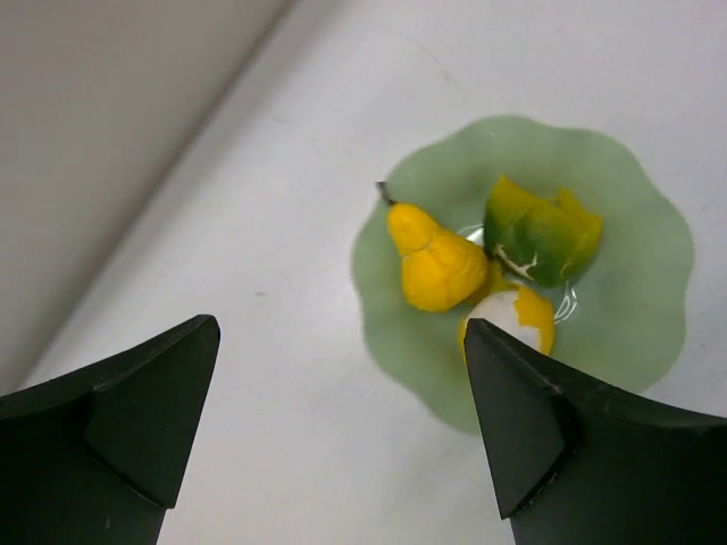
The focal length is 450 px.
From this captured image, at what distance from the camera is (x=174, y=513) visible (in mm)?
438

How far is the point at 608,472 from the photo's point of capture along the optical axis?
0.206 ft

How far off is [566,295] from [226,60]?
373mm

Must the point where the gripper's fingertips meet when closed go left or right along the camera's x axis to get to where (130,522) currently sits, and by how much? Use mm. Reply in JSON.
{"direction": "left", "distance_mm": 44}

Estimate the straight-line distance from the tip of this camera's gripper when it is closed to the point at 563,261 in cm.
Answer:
20.5

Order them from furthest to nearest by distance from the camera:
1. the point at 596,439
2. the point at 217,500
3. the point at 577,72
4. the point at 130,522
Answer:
the point at 217,500 > the point at 577,72 > the point at 130,522 > the point at 596,439

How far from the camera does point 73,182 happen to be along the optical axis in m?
0.39

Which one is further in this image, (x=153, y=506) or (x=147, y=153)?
(x=147, y=153)

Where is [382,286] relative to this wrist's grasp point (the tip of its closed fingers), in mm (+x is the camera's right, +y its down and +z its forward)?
(26, -9, 187)

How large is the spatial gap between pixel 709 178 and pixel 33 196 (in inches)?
20.96

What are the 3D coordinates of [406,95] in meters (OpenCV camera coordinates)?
(0.044, -0.157, 0.386)

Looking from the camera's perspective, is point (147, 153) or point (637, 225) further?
point (147, 153)

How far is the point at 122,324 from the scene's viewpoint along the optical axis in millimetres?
463

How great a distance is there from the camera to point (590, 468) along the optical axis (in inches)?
2.66

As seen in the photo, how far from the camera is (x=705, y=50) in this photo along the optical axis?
1.065ft

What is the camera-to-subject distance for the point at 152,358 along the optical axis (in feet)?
0.35

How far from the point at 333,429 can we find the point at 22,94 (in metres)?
0.35

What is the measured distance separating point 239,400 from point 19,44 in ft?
1.05

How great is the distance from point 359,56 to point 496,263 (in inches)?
8.96

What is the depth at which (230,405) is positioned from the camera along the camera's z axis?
1.393ft

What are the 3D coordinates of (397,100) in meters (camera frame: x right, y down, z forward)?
(0.037, -0.154, 0.388)

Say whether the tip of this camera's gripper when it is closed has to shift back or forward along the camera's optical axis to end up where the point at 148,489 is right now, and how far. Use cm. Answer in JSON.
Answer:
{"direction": "back", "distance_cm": 4.6}

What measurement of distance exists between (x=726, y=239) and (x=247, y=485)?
1.449ft

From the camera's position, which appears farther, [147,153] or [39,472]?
[147,153]

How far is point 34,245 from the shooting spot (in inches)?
16.06

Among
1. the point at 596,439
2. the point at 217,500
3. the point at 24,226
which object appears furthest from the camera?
the point at 217,500

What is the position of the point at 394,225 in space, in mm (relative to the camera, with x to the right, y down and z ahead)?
(28, -36, 312)
